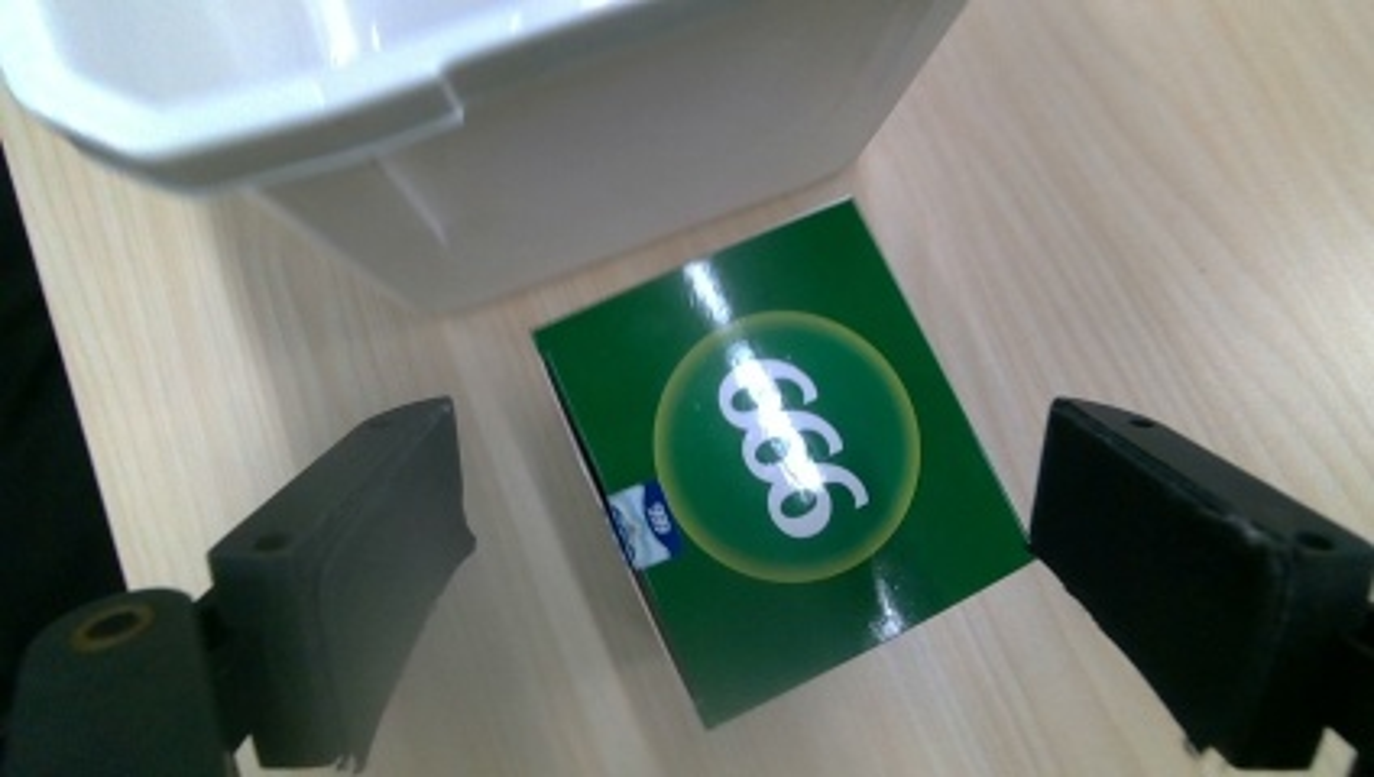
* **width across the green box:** 72 mm
